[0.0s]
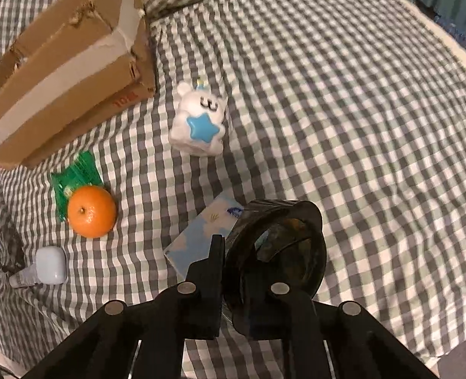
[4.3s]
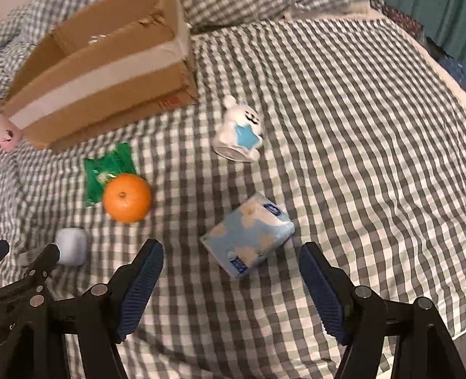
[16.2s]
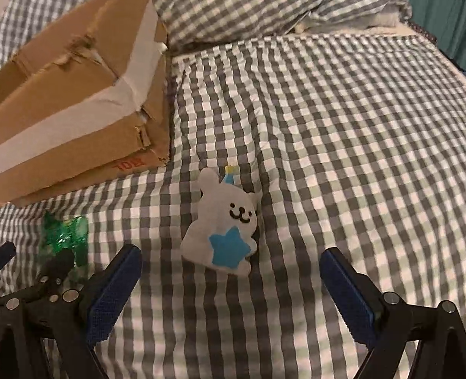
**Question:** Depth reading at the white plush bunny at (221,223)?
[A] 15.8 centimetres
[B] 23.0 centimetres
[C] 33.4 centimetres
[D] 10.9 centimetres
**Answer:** [A]

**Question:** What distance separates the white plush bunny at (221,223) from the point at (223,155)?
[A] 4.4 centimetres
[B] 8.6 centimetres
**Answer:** [B]

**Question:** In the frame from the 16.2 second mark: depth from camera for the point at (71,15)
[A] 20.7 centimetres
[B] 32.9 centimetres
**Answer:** [A]

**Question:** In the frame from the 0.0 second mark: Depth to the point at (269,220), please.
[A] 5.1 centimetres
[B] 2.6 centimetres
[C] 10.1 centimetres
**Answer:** [C]

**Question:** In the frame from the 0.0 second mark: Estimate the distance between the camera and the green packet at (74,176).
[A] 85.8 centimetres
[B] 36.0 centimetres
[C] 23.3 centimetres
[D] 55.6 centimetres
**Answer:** [C]

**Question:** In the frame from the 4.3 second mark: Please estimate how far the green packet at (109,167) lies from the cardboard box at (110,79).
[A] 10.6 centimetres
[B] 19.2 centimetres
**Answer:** [A]

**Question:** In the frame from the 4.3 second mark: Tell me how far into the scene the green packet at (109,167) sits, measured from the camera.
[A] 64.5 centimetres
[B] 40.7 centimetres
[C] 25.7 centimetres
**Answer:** [C]

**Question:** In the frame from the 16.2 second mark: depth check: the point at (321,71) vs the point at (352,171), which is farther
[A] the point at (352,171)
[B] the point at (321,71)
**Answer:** [B]

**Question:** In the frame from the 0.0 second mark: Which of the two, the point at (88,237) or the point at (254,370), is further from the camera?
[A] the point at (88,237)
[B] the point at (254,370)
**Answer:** [A]

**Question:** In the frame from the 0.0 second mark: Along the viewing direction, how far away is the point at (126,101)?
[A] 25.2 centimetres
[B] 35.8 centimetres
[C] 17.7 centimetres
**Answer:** [A]

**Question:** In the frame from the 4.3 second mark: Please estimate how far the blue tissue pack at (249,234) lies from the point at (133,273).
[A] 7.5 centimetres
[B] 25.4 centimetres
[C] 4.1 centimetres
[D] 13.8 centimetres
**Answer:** [D]

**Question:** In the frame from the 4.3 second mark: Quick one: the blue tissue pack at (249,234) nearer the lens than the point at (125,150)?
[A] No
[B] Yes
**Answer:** [B]

